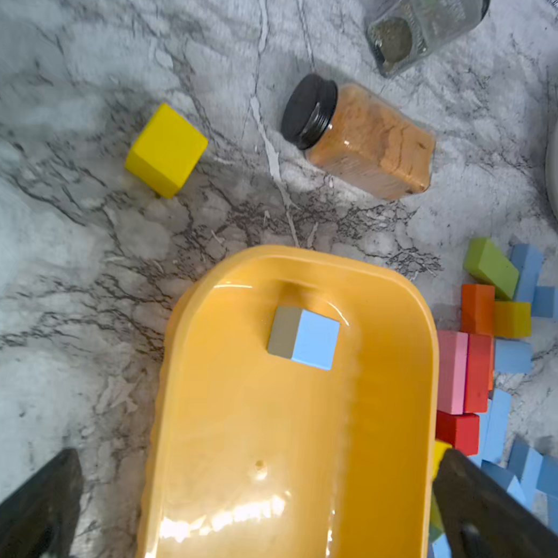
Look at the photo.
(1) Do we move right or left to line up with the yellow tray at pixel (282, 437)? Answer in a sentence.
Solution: I'm going with right.
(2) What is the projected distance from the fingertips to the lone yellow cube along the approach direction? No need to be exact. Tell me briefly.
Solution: Still 5 inches.
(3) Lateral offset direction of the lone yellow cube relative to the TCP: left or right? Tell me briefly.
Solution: Left, that's it.
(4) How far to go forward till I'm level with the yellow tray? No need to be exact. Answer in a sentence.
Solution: That'd be 4 inches.
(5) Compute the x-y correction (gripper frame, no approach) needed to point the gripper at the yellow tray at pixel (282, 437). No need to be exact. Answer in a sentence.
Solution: Move 1 inch right and 4 inches down.
